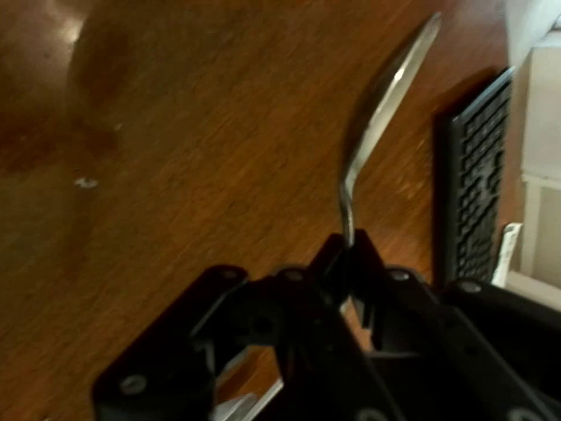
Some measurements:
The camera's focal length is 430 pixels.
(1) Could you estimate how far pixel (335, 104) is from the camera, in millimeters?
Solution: Roughly 312 mm
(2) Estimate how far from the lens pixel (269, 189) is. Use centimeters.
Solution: Roughly 29.3 cm
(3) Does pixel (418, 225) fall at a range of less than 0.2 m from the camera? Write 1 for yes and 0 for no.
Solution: 0
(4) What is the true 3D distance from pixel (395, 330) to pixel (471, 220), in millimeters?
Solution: Roughly 428 mm
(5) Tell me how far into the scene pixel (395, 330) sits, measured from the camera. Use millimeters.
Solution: Roughly 113 mm
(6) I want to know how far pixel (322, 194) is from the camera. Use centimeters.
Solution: Roughly 33.3 cm
